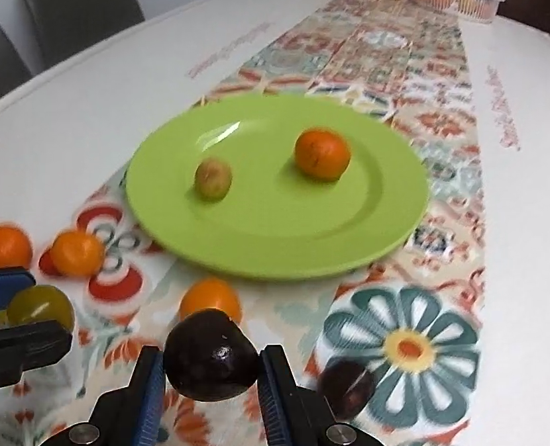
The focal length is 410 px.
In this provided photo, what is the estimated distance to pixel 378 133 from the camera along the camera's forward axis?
33.0cm

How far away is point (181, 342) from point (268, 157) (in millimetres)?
230

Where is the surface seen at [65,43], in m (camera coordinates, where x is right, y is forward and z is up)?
(-0.549, 0.931, 0.505)

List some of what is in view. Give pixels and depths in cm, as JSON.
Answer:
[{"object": "dark plum", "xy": [211, 362], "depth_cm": 10.8}]

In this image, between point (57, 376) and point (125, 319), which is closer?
point (57, 376)

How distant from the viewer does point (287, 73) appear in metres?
0.473

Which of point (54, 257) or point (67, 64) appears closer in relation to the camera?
point (54, 257)

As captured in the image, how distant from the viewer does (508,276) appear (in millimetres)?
245

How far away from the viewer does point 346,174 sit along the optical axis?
1.009ft

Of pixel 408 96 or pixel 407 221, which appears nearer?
pixel 407 221

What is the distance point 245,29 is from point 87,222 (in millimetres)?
488

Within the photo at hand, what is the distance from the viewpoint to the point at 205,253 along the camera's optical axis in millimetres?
227

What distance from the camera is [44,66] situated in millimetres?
964

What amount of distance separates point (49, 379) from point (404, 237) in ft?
0.713

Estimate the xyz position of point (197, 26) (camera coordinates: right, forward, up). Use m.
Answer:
(-0.126, 0.653, 0.349)

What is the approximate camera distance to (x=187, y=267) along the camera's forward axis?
0.245m

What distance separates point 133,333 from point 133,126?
241mm

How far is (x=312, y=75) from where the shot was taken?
468 mm
